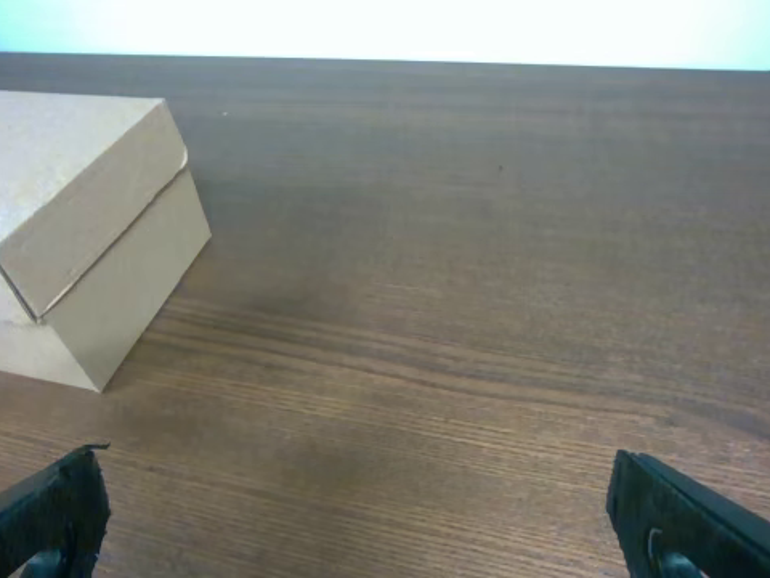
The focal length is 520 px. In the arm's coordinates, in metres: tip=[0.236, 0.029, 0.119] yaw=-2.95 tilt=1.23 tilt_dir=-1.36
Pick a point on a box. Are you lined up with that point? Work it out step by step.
Box: pixel (0, 211)
Where the gripper would land if lowered vertically: below the image
Gap right in the image ≈ -0.159 m
Gap up in the image ≈ 0.136 m
Image right, in the arm's axes = (cos(yaw), sin(yaw)) = (cos(-2.95), sin(-2.95)) = (-0.982, -0.190)
Image up, in the arm's axes = (-sin(yaw), cos(yaw)) = (0.190, -0.982)
Move = gap right × image right + gap up × image up = -0.159 × (-0.982, -0.190) + 0.136 × (0.190, -0.982) = (0.182, -0.103) m
New position = tip + move = (0.236, 0.029) + (0.182, -0.103) = (0.418, -0.074) m
Length of the move = √(0.182² + (-0.103)²) = 0.209 m
Lined up (within 0.02 m)? 0.209 ≥ 0.02, so no
